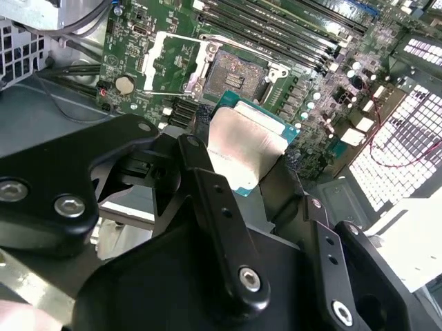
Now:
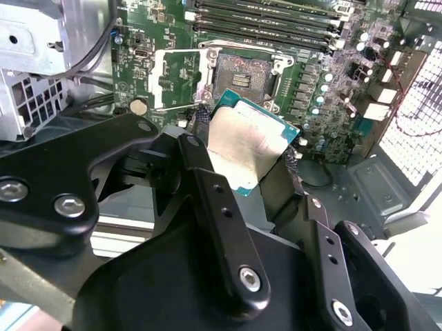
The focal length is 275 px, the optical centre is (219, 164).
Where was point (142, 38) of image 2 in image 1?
[144, 15]
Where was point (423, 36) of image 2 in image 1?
[405, 77]
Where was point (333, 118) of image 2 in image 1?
[312, 136]
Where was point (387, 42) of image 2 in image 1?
[374, 75]
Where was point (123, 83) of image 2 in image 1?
[113, 57]
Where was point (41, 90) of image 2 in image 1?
[21, 44]
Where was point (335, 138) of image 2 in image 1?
[310, 154]
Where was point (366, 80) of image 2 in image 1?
[349, 106]
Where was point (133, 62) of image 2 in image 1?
[129, 37]
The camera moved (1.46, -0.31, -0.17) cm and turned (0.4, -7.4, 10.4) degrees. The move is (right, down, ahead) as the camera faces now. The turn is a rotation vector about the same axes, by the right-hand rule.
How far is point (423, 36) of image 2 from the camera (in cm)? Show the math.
In image 1: (405, 77)
Lens distortion: small
With the camera's turn undone = (405, 77) rotated by (-0.4, 7.4, -10.4) degrees = (440, 32)
Parallax in x = 440 - 423 = 17 px
Pixels from centre = 440 - 219 = 221 px
Depth = (focal length * move right - pixels from centre * move ahead) / parallax = (275 * 1.46 - 221 * (-0.17)) / 17 = (401.5 - (-37.57)) / 17 = 439.07 / 17 = 25.8 cm
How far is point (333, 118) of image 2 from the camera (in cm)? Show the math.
In image 1: (312, 136)
Lens distortion: small
With the camera's turn undone = (312, 136) rotated by (-0.4, 7.4, -10.4) degrees = (346, 116)
Parallax in x = 346 - 333 = 13 px
Pixels from centre = 346 - 219 = 127 px
Depth = (focal length * move right - pixels from centre * move ahead) / parallax = (275 * 1.46 - 127 * (-0.17)) / 13 = (401.5 - (-21.59)) / 13 = 423.09 / 13 = 32.5 cm
